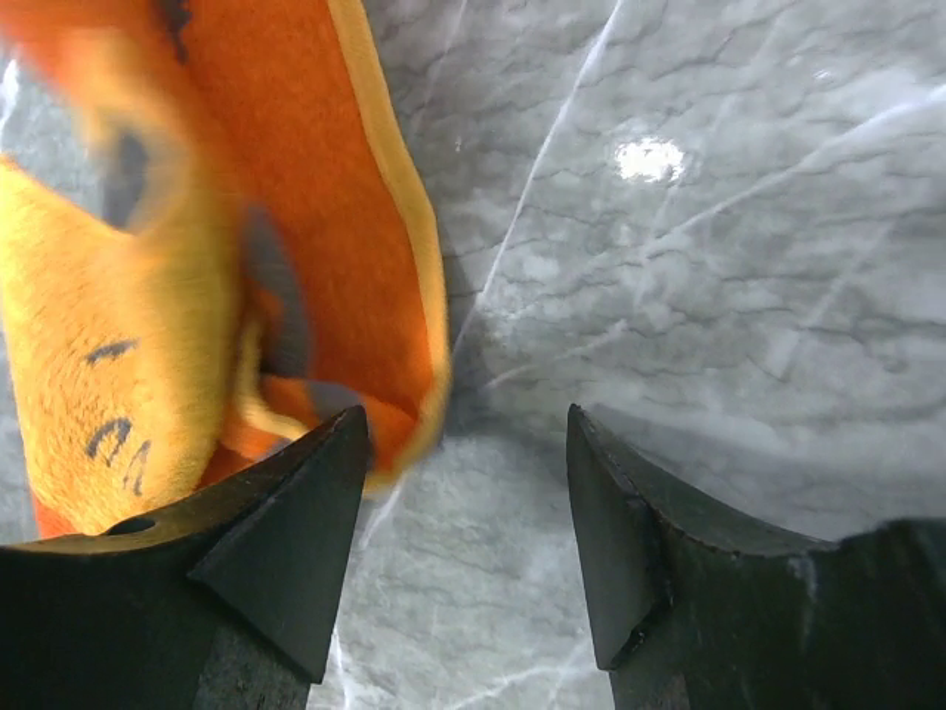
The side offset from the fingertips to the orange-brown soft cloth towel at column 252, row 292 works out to 6.2 cm left.
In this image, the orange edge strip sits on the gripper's left.
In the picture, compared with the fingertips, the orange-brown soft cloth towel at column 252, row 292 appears higher.
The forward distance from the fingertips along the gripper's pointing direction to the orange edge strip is 7.0 cm.
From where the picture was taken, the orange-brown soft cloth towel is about 16.8 cm away.
